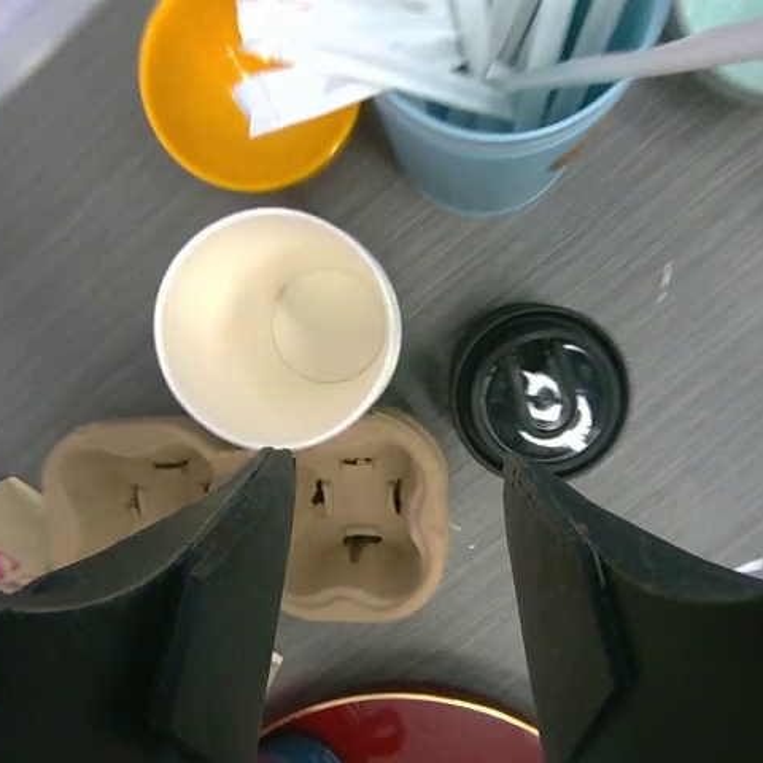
How far away from the fingertips is the brown cardboard cup carrier at (x=363, y=517), in cm?

21.0

Side of the orange bowl at (x=194, y=99) with respect to the end effector: left or right?

left

So how far away from us is the orange bowl at (x=194, y=99) in this picture, in cm?

32.5

